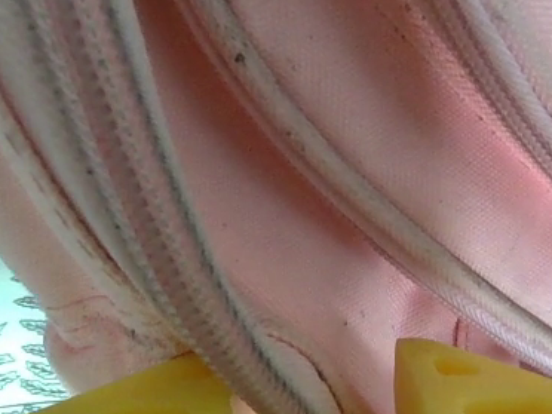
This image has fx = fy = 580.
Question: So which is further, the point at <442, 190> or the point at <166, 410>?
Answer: The farther one is the point at <442, 190>.

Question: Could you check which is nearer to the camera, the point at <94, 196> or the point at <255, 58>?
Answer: the point at <94, 196>

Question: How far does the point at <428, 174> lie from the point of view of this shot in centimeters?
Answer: It's about 10.4 centimetres away.

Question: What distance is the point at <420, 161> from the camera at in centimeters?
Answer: It's 10.3 centimetres away.

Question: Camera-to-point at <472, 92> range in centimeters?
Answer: Roughly 9.9 centimetres from the viewpoint.

